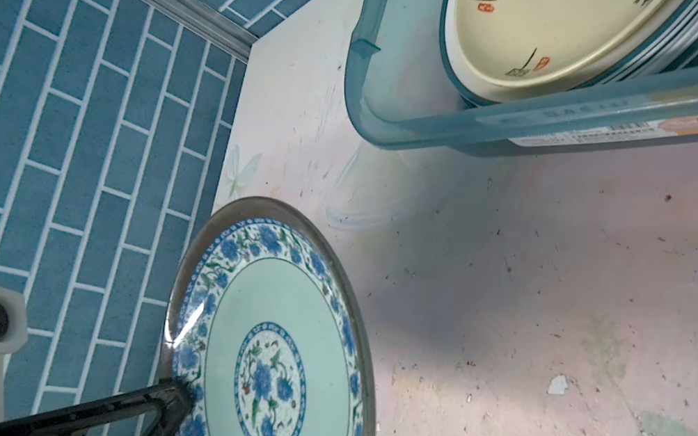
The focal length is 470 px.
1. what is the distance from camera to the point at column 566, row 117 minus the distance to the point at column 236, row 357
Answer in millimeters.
-70
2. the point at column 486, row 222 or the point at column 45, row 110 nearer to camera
point at column 486, row 222
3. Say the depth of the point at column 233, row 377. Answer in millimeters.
256
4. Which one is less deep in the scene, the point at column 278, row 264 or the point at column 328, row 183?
point at column 278, row 264
